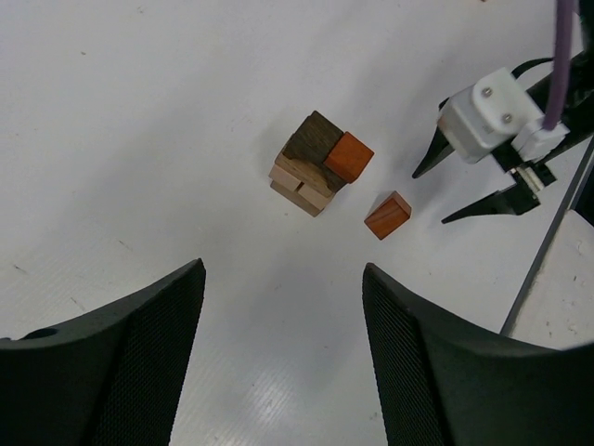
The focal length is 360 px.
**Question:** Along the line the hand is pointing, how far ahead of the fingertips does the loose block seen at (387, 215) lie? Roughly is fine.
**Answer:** 18 cm

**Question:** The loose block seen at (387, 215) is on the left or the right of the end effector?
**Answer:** right

